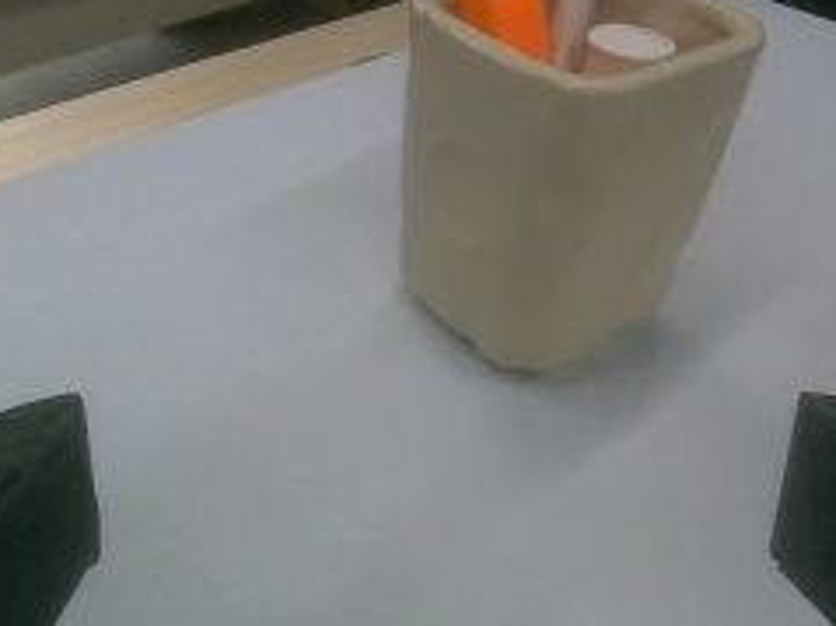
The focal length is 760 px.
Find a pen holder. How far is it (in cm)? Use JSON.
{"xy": [568, 152], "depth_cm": 19.4}
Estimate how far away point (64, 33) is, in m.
1.440
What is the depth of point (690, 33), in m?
0.228
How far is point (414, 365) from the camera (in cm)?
26.9
